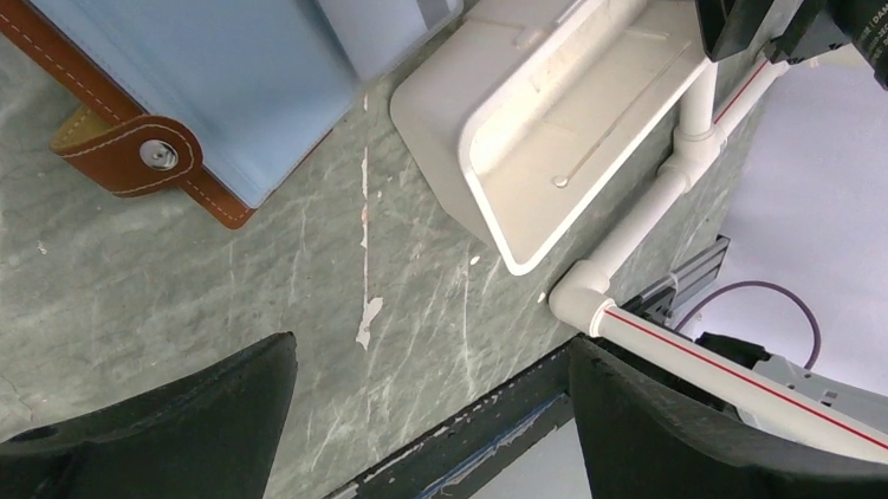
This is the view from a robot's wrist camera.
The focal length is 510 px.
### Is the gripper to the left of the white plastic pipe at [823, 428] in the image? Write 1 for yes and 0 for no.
1

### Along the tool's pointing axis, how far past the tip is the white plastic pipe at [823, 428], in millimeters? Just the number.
52

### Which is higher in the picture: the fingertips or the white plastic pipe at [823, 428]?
the fingertips

